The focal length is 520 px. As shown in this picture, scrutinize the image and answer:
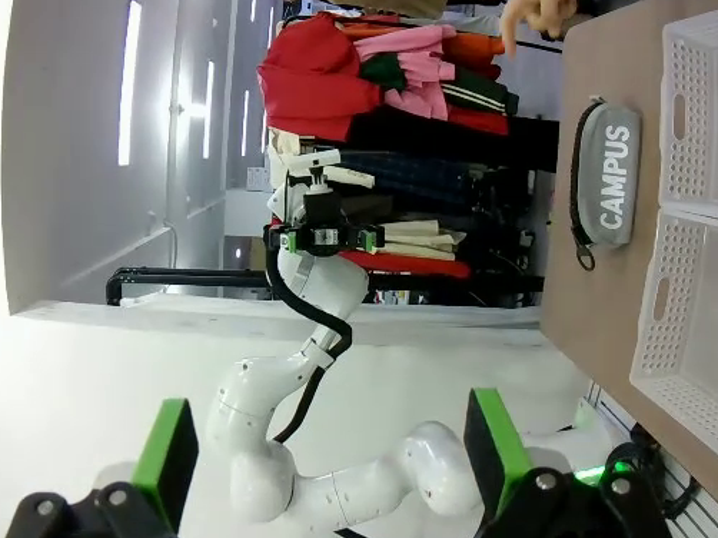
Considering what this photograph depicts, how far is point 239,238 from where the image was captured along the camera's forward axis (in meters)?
5.92

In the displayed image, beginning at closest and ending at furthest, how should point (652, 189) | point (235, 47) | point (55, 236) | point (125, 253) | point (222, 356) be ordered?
point (652, 189) < point (222, 356) < point (55, 236) < point (125, 253) < point (235, 47)

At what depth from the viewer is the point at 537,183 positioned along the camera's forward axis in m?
2.97

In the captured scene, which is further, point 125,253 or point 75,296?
point 125,253

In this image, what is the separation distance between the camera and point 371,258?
199.3 cm

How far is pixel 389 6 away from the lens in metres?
2.70

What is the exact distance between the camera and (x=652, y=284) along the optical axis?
1.765 ft

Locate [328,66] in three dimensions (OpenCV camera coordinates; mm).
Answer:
(-101, -705, 1711)

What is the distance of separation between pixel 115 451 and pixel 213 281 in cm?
83.6

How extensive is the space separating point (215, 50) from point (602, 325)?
4.65 meters

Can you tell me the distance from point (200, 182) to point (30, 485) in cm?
331.6

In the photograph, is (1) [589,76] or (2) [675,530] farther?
(1) [589,76]

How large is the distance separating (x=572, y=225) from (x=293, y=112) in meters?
1.33

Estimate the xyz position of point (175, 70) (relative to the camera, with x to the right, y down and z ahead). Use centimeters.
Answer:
(-139.5, -152.1, 359.8)

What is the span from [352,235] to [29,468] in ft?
6.88

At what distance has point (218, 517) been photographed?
1.99 meters

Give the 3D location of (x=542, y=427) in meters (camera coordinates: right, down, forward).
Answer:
(0.790, 0.673, 2.053)

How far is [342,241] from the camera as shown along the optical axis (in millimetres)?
690

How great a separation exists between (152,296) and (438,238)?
128.5 centimetres

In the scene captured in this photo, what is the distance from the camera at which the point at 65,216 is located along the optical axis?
223.1cm

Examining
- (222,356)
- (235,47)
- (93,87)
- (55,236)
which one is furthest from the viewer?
(235,47)

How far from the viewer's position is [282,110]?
1830 millimetres

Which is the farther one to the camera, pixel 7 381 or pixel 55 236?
pixel 55 236
